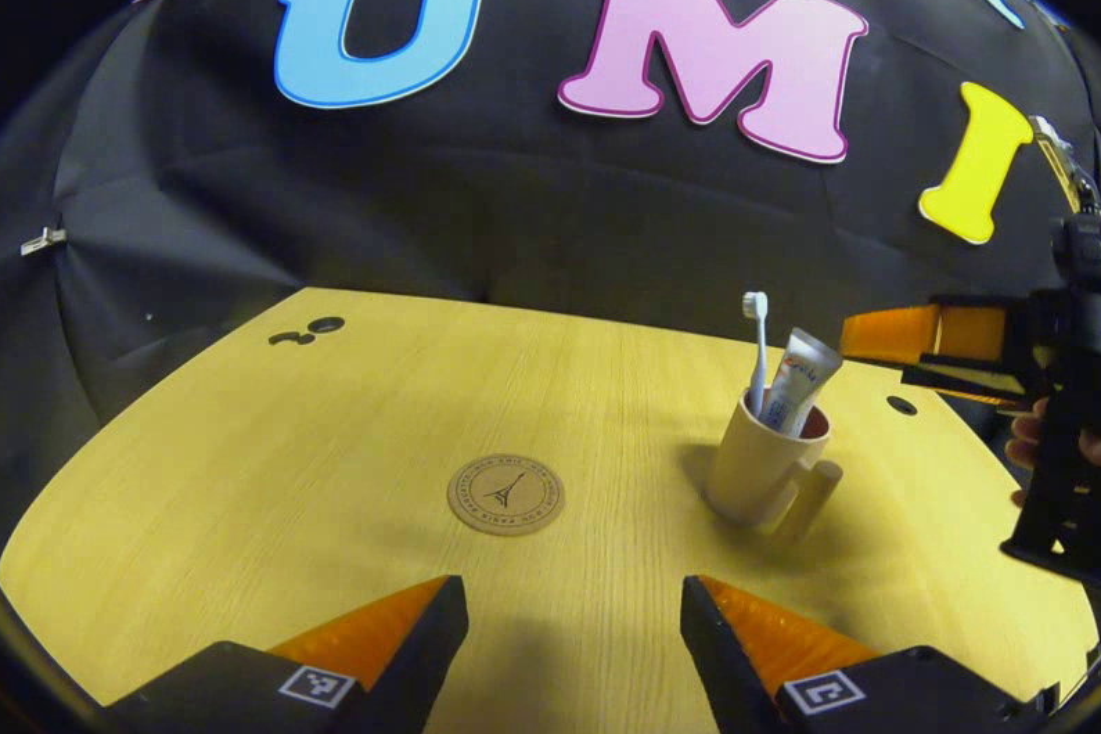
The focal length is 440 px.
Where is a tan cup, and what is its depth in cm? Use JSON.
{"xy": [770, 481], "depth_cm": 29.7}
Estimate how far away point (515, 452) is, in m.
0.38
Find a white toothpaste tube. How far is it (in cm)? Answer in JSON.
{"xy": [813, 360], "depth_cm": 25.3}
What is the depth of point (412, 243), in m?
0.55
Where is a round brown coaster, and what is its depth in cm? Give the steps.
Position in the image: (506, 492)
Opposite edges: (448, 495), (562, 495)
Span in the image = 562 - 448 = 114 px
Actual span ~ 9.0 cm
Distance from the camera = focal length * actual span / span in the image = 440 * 9.0 / 114 = 34.7 cm
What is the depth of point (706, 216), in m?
0.50
